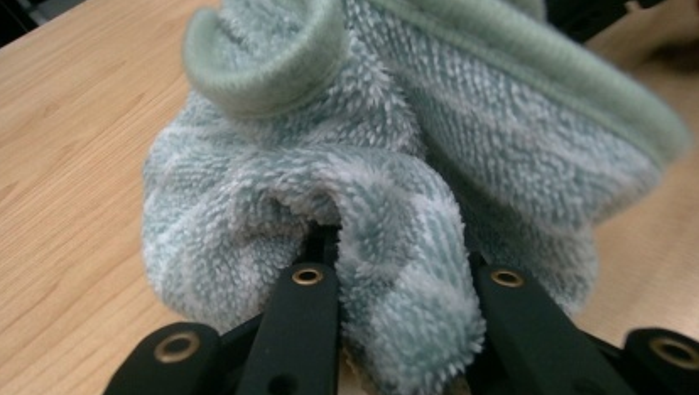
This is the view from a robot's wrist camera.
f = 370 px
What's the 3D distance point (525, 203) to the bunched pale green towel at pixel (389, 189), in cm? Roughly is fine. Looks like 3 centimeters.
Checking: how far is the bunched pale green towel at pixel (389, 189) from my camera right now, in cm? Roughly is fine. It's about 8 centimeters away.
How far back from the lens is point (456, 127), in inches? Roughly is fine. About 3 inches from the camera.
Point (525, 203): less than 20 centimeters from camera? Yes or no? yes
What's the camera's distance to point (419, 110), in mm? I'd say 83 millimeters.
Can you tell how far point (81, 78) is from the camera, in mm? The depth is 263 millimeters.
